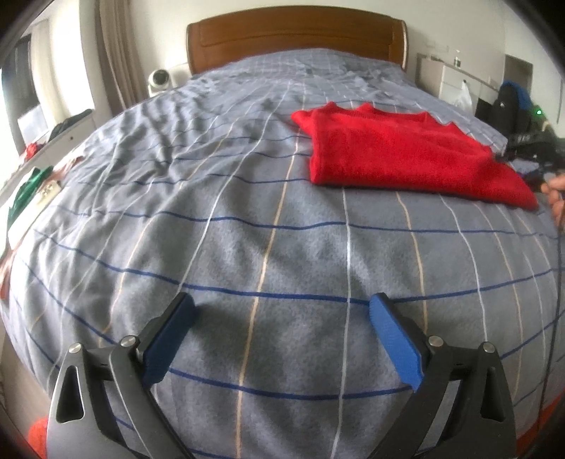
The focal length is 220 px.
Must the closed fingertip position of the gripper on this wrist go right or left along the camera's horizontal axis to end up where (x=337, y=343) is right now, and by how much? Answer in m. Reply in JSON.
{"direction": "right", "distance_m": 0.025}

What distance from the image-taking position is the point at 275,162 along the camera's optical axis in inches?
7.26

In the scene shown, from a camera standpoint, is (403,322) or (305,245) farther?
(305,245)

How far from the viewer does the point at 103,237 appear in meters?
0.130

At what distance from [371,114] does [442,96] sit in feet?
4.711

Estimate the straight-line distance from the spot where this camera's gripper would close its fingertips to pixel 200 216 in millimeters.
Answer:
71

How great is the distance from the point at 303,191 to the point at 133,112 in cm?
62.5

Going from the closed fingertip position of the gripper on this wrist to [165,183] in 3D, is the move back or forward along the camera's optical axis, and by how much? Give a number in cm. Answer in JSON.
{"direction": "forward", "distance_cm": 4.3}

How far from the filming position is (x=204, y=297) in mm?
100

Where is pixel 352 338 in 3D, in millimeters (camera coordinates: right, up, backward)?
(31, -46, -84)

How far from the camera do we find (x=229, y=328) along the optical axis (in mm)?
90

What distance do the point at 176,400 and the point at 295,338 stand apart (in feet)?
0.214

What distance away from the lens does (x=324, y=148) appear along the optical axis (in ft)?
0.523

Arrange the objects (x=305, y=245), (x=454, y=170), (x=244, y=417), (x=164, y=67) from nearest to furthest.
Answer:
(x=244, y=417) < (x=305, y=245) < (x=454, y=170) < (x=164, y=67)

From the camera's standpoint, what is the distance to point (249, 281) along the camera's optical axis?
0.344ft

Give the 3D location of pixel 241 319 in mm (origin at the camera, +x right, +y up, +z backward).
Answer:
(-18, -39, -92)

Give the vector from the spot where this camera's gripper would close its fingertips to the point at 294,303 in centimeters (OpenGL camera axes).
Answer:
(0.7, 0.2, 3.4)

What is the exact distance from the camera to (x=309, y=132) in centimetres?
22.5

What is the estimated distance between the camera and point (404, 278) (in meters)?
0.099

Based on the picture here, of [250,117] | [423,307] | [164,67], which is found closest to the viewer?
[423,307]

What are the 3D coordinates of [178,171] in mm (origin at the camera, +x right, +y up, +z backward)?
(-98, 59, -186)

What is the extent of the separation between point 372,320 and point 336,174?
0.337 feet

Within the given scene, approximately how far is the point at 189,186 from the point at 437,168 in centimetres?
20.4

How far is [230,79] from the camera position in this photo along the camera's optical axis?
69.8 centimetres

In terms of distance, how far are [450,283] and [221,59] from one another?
5.480 ft

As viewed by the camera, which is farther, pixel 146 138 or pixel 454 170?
pixel 146 138
